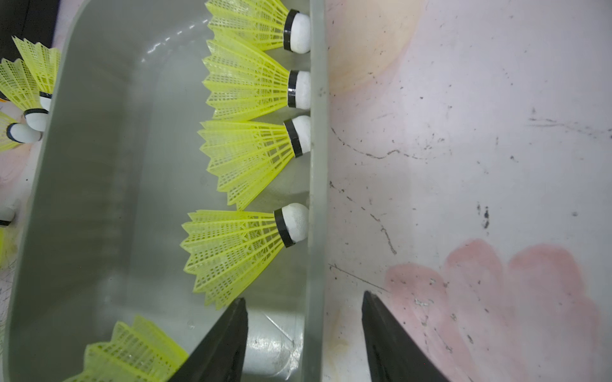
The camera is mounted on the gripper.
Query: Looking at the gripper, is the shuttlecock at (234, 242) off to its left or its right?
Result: Left.
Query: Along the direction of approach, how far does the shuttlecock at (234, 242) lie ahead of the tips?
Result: About 4.3 centimeters.
